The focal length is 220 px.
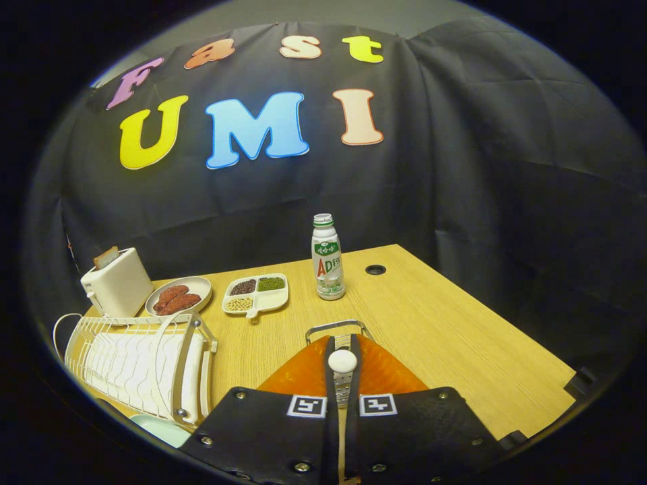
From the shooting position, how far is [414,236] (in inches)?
34.47

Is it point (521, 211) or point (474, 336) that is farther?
point (521, 211)

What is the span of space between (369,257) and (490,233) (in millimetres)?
474

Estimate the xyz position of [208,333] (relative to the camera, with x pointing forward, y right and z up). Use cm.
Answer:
(33.9, -22.0, -18.8)

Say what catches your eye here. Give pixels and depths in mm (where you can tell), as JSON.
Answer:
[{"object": "drink bottle", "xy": [327, 259], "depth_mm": 423}, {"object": "white toaster", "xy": [116, 283]}, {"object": "white wire dish rack", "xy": [132, 364]}, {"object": "spoon", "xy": [342, 361], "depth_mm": 98}, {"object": "wooden table", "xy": [462, 337], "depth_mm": 278}, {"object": "pale green plate", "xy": [160, 429]}]

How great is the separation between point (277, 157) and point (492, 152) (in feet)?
2.546

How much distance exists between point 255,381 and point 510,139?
1.031 metres

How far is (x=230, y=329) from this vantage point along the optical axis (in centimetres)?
38.8

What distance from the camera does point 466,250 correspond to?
2.412 ft

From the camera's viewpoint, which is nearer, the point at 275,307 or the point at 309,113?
the point at 275,307

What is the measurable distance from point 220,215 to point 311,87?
2.134 feet

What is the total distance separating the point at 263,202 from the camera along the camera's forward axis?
739mm

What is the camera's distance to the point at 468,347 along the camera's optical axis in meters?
0.251

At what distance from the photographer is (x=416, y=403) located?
55 millimetres

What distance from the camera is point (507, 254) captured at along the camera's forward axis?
0.580 meters

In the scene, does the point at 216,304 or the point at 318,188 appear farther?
the point at 318,188

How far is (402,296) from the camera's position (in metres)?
0.434

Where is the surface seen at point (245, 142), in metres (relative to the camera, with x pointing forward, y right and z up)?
(0.662, -0.278, 0.397)
